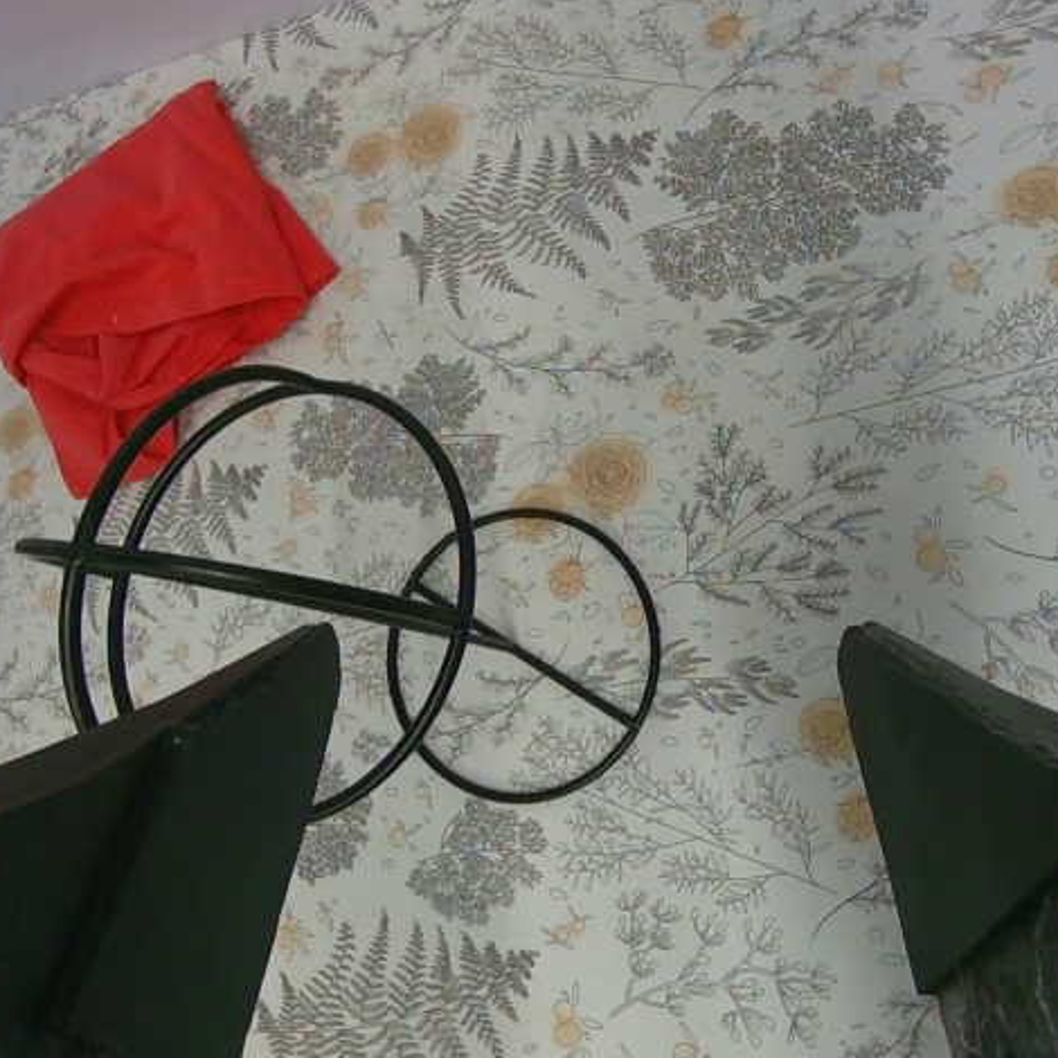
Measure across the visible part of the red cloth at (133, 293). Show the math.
Real span ≈ 18.8 cm
Endpoints: (15, 380), (275, 190)
Apparent span = √((275 - 15)² + (380 - 190)²) = 322 px
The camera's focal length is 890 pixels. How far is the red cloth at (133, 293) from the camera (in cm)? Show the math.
Distance from the camera = focal length · real span / apparent span = 890 · 18.8 / 322 = 52.0 cm
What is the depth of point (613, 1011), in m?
0.398
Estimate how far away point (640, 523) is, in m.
0.436
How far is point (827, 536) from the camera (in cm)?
40.9
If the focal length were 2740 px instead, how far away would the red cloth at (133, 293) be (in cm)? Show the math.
Distance from the camera = focal length · real span / apparent span = 2740 · 18.8 / 322 = 160.0 cm
